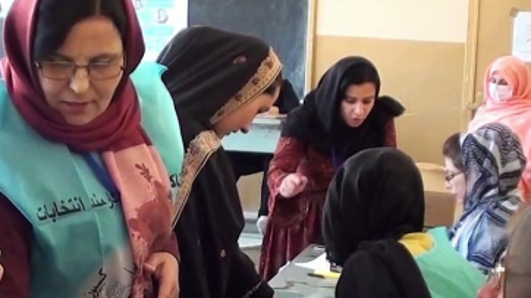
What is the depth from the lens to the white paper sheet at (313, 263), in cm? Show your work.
Edges: (296, 265), (326, 254)
True size across the line of sight ≈ 10.2 cm
Size in the image = √((326 - 296)² + (265 - 254)²) = 32 px
Focal length ≈ 950 px
Distance from the camera = focal length × true size / size in the image = 950 × 10.2 / 32 = 302.8 cm
